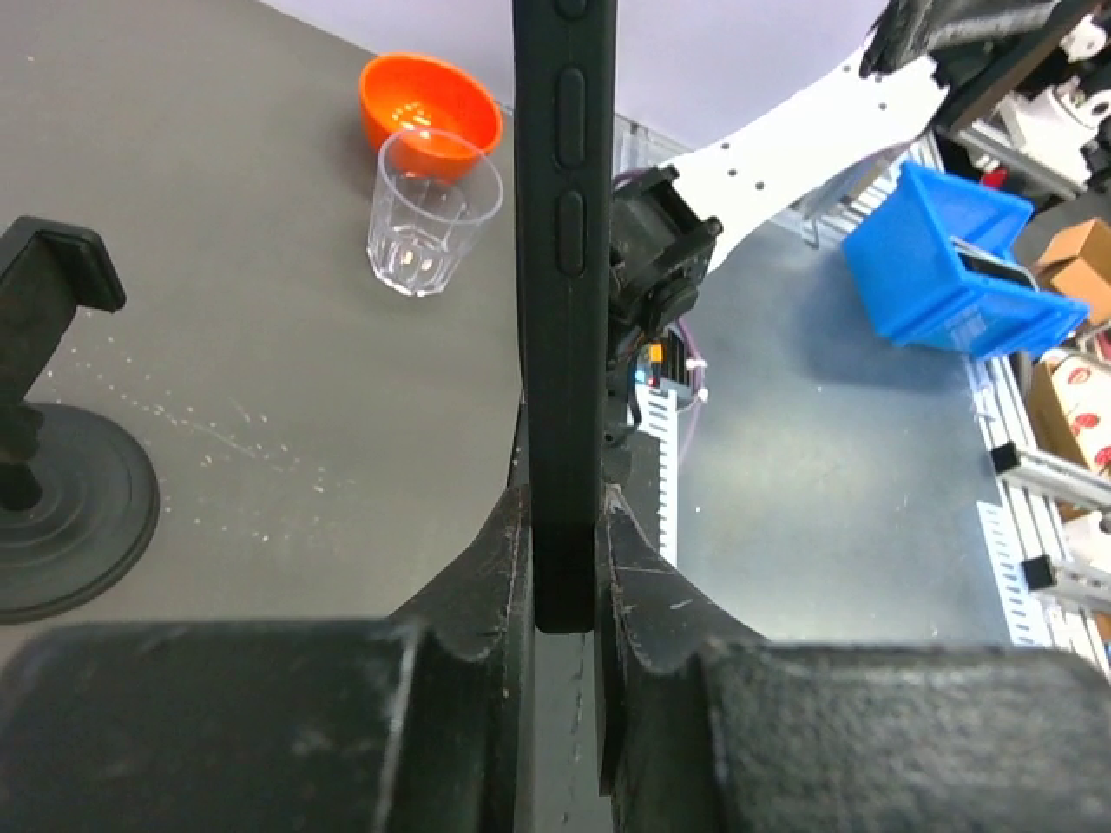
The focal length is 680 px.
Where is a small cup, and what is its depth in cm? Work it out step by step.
Position in the image: (438, 186)
Edges: (375, 275), (465, 140)
Span in pixels = sqrt((465 - 375)^2 + (275 - 140)^2) = 162 px
Actual span ≈ 11.5 cm
Depth = focal length * actual span / span in pixels = 680 * 11.5 / 162 = 48.3 cm
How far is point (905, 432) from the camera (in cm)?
66.7
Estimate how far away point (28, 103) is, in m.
0.44
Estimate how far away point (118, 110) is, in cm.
47.0
